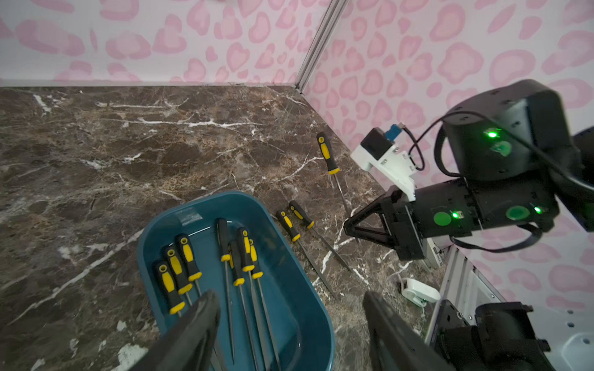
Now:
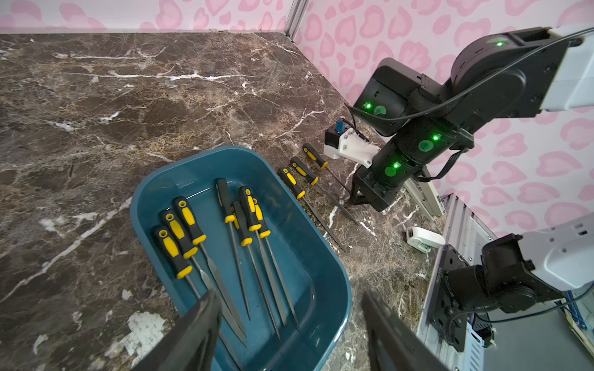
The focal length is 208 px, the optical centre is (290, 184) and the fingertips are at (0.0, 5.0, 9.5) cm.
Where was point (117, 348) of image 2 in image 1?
out of view
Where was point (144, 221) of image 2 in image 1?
[148, 255]
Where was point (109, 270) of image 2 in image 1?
[110, 300]
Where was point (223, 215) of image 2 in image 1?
[220, 254]
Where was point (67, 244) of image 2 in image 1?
[77, 272]
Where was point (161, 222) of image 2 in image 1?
[163, 257]
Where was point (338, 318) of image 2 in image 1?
[321, 367]
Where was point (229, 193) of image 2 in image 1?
[228, 233]
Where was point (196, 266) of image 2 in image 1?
[189, 302]
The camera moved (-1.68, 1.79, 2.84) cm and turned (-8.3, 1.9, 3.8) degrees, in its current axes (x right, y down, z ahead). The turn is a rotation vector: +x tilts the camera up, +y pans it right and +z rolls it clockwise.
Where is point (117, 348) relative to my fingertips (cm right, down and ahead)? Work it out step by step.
Match in image 1: out of view, so can't triangulate
Depth ~ 19.3 cm
Right of the camera ~ -16.1 cm
Down from the camera ~ 14.3 cm
From the fingertips = (right, down, depth) - fingertips = (-16.1, 14.3, 19.3) - (0.0, 5.0, 9.5) = (-16.1, 9.3, 9.8) cm
Between the fingers? no
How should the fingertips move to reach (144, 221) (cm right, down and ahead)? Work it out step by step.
Match in image 1: (148, 255)
Lens distortion: small, but non-square pixels can throw off triangulation
Depth ~ 22.4 cm
Right of the camera ~ -15.7 cm
Down from the camera ~ 3.7 cm
From the fingertips = (right, down, depth) - fingertips = (-15.7, 3.7, 22.4) - (0.0, 5.0, 9.5) = (-15.7, -1.3, 12.9) cm
Between the fingers? no
